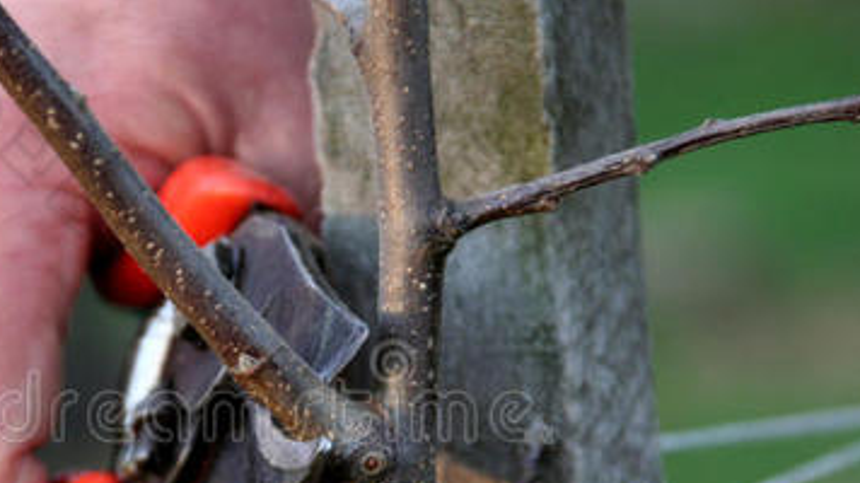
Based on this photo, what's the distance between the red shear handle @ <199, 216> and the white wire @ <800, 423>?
14.4 centimeters
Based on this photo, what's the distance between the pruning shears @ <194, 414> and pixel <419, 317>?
6.2 centimeters
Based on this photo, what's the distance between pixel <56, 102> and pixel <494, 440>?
11.5 centimeters
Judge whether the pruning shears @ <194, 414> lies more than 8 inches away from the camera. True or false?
True
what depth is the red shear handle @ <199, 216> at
43.5 centimeters
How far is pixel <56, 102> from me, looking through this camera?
33.0 centimeters
